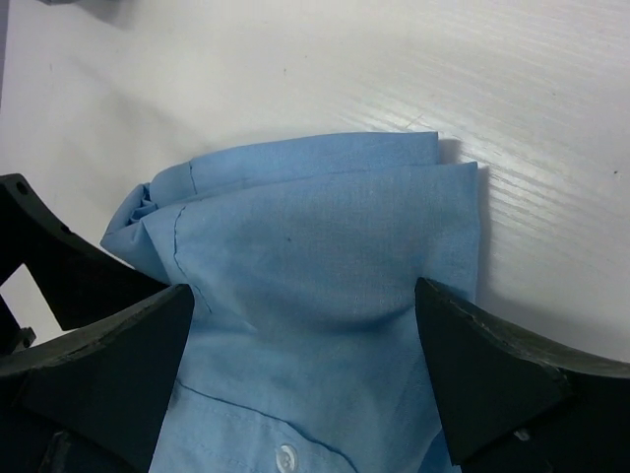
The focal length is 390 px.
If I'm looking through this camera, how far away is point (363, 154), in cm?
15.7
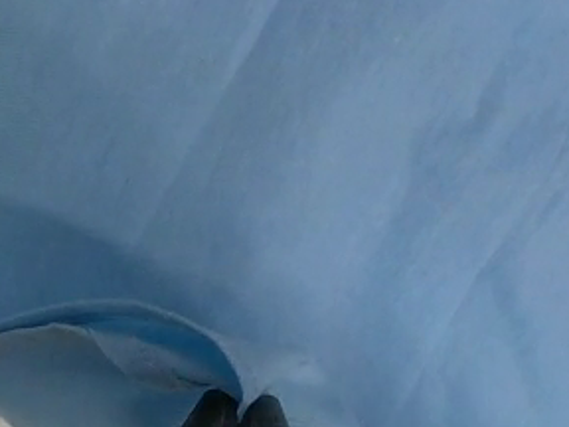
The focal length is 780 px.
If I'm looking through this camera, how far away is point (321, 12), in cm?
22.0
